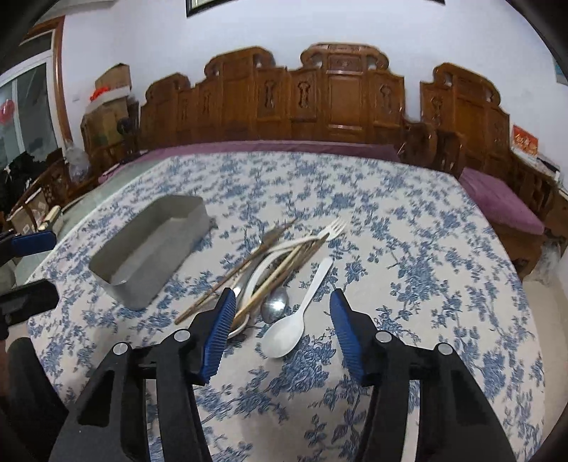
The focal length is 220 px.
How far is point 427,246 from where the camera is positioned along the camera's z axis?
0.29 meters

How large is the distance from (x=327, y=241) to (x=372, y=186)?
0.751 feet

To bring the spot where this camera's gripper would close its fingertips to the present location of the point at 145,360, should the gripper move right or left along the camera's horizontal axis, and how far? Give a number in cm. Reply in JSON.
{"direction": "left", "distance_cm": 5.4}

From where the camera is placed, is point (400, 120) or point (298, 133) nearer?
point (400, 120)

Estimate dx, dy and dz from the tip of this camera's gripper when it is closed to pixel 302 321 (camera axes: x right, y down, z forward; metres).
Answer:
(0.020, 0.049, 0.089)

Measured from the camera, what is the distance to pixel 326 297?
0.799ft

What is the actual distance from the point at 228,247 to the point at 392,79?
1.29m

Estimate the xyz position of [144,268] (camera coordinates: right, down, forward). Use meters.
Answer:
(-0.171, 0.035, 0.230)

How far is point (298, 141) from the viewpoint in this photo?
1151mm

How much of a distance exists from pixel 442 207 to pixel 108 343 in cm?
63.3

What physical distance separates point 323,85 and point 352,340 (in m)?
1.35

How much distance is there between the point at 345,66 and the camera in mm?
934

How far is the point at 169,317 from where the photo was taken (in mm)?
228

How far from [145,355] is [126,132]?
2019 millimetres

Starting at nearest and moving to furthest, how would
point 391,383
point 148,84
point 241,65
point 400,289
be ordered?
point 391,383
point 400,289
point 241,65
point 148,84

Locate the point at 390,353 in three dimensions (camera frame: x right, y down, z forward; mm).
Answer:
(38, 40, 63)

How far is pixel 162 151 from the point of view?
1427mm

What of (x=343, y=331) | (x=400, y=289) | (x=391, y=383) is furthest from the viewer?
(x=400, y=289)

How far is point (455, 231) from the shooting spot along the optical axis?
31.5 centimetres

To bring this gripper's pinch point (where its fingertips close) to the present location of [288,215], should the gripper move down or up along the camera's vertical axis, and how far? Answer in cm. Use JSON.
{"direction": "up", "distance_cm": 7.9}

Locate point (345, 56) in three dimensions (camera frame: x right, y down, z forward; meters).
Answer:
(0.364, -1.062, 0.895)

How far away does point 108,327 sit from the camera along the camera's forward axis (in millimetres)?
208

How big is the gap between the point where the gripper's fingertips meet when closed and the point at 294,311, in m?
0.11

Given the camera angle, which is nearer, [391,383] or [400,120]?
[391,383]

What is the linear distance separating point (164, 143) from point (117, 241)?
163.0cm

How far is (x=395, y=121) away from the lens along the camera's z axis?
985 mm

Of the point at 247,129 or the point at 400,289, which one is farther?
the point at 247,129
